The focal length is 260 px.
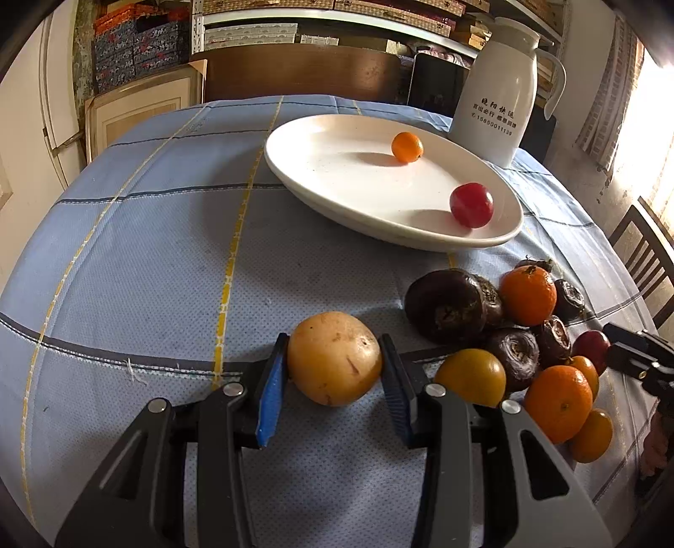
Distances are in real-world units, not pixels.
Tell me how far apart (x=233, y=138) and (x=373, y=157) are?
184mm

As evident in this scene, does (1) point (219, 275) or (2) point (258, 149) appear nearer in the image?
(1) point (219, 275)

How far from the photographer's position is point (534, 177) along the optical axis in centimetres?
38.2

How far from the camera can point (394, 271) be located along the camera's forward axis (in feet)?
0.553

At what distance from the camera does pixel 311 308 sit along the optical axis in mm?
145

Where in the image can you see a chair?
[645,257]

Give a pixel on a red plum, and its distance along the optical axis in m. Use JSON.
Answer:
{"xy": [471, 205], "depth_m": 0.179}

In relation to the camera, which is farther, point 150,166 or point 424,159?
point 424,159

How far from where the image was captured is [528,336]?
12.2 centimetres

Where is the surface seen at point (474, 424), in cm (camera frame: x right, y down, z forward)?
(4.6, 4.7, 6.5)

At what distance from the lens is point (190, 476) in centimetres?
7.7

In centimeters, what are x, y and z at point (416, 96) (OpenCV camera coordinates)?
(36.1, -78.5, 88.3)

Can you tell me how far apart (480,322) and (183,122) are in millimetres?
500

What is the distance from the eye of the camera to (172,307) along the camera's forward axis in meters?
0.131

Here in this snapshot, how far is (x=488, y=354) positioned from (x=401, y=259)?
9.3cm

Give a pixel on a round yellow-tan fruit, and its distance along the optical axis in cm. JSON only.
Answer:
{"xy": [335, 363], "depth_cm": 9.5}

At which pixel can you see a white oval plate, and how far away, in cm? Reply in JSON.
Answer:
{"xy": [333, 177], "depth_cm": 22.5}

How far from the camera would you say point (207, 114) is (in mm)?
364

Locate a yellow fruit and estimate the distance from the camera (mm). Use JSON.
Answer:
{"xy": [471, 377], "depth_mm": 95}

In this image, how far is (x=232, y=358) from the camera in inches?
4.69

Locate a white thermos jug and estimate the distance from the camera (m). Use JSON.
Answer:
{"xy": [499, 89], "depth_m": 0.271}

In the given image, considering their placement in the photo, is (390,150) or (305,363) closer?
(305,363)

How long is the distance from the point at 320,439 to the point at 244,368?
1.98 inches
